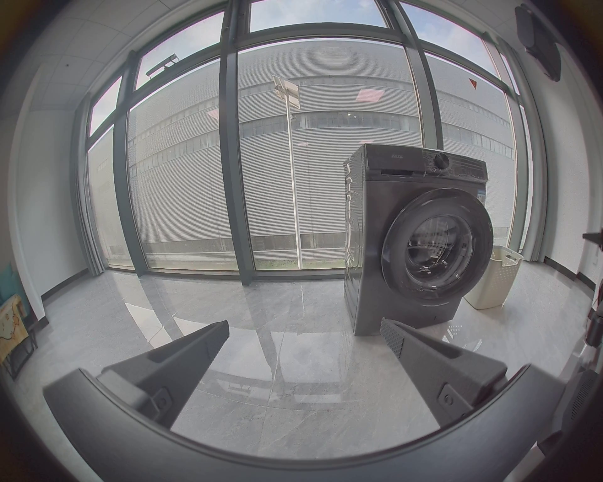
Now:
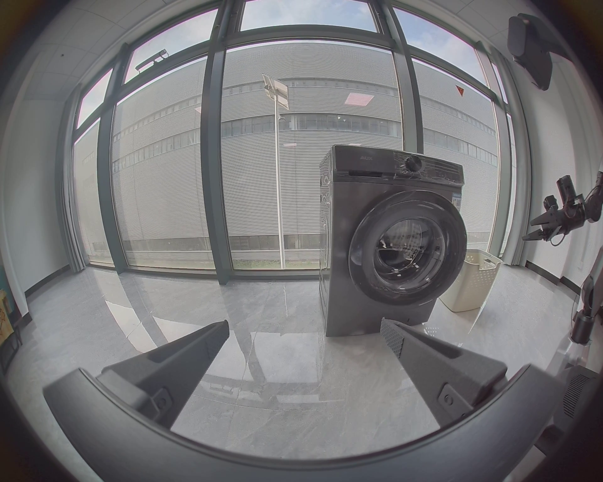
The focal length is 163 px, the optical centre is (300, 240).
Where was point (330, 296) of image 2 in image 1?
[361, 295]
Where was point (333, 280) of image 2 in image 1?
[365, 279]
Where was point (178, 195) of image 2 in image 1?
[198, 198]
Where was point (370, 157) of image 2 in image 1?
[401, 156]
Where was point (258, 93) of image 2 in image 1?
[271, 93]
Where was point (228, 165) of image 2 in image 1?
[244, 166]
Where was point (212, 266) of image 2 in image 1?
[234, 267]
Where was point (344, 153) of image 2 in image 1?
[375, 152]
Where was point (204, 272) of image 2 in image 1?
[226, 273]
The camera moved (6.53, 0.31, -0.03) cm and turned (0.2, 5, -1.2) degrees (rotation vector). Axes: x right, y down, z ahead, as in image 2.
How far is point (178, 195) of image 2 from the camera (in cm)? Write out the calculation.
In image 1: (198, 198)
Lens distortion: too large to triangulate
Depth ≈ 111.2 cm
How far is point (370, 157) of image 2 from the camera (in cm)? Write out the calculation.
In image 1: (401, 156)
Lens distortion: too large to triangulate
Depth ≈ 47.1 cm
